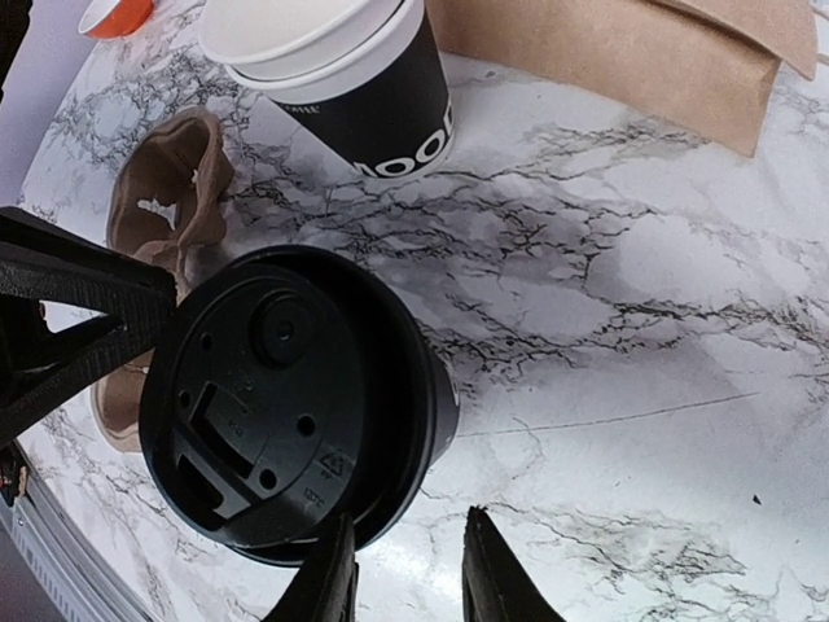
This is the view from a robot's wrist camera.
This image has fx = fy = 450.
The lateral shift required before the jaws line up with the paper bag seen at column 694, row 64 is 147 millimeters to the right.
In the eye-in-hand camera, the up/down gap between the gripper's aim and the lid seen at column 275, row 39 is 111 millimeters up.
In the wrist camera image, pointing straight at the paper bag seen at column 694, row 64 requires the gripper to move up.
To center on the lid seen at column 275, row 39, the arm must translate left.
